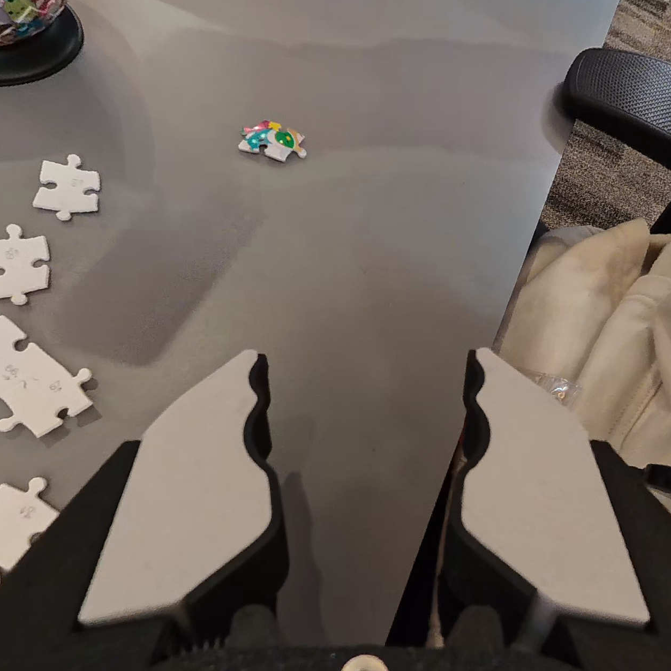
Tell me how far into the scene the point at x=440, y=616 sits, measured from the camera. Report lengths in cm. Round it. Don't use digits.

seventeen centimetres

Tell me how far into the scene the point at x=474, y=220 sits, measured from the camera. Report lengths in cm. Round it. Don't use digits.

twenty-seven centimetres

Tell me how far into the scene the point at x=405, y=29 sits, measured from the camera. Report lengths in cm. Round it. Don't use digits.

thirty-five centimetres

